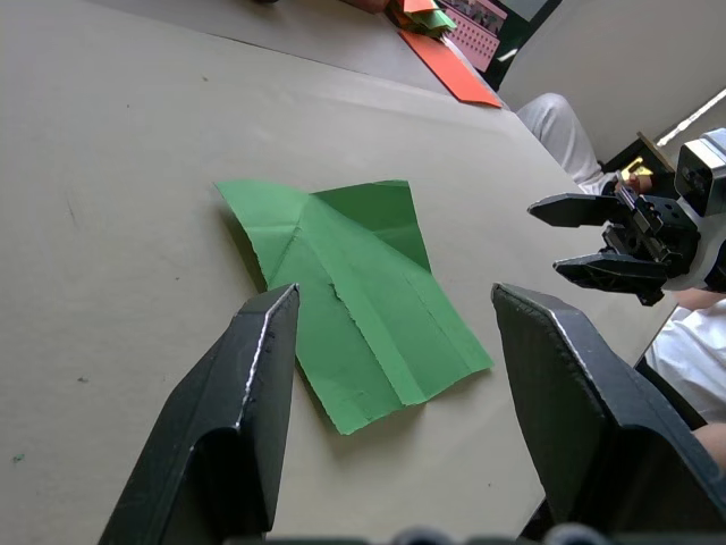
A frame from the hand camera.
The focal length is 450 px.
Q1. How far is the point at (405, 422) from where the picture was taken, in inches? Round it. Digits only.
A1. 9

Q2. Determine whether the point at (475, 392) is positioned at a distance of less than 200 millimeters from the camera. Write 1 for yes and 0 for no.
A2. 0

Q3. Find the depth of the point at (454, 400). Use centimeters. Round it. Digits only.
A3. 26

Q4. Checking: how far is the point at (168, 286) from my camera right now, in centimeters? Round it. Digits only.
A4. 20

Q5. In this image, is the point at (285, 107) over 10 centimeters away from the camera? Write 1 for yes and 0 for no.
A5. 1

